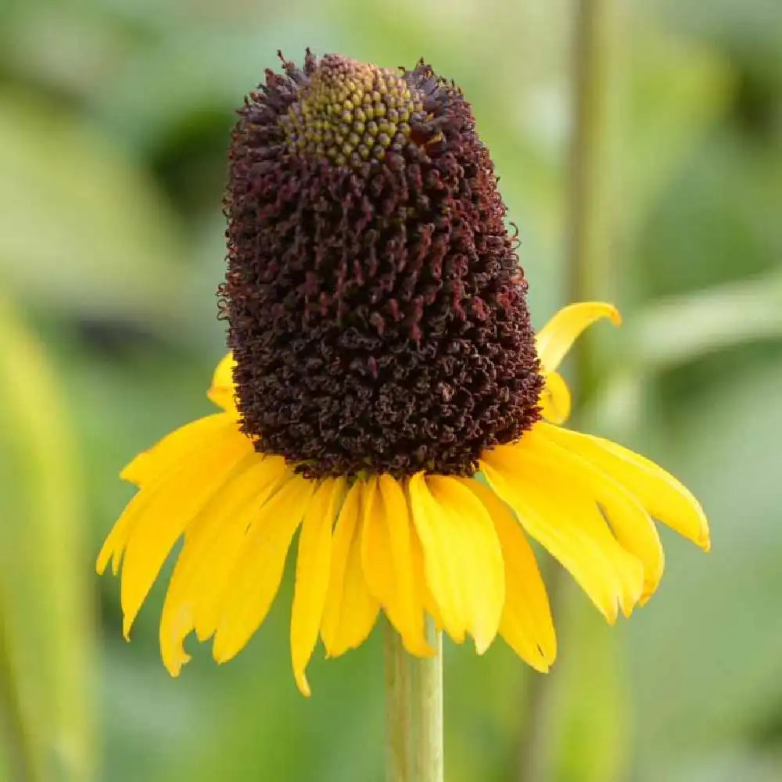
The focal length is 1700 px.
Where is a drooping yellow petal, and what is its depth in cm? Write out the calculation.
Location: (313, 575)
Edge pixels: (302, 694), (328, 479)
Size in pixels = √((328 - 302)² + (694 - 479)²) = 217 px
Actual size ≈ 2.1 cm
Depth = focal length × actual size / size in pixels = 1700 × 2.1 / 217 = 16.5 cm
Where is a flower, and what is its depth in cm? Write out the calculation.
Location: (383, 399)
Edge pixels: (336, 56), (416, 652)
Size in pixels = √((416 - 336)² + (652 - 56)²) = 601 px
Actual size ≈ 6.3 cm
Depth = focal length × actual size / size in pixels = 1700 × 6.3 / 601 = 17.8 cm
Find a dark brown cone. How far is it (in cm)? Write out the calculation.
Location: (373, 277)
Edge pixels: (329, 55), (410, 474)
Size in pixels = √((410 - 329)² + (474 - 55)²) = 427 px
Actual size ≈ 4.5 cm
Depth = focal length × actual size / size in pixels = 1700 × 4.5 / 427 = 17.9 cm
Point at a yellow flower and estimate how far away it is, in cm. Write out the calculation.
Location: (392, 532)
Edge pixels: (102, 556), (702, 514)
Size in pixels = √((702 - 102)² + (556 - 514)²) = 601 px
Actual size ≈ 6.2 cm
Depth = focal length × actual size / size in pixels = 1700 × 6.2 / 601 = 17.5 cm
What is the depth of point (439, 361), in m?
0.179
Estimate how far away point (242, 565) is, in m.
0.174
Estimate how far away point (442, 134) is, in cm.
17.6
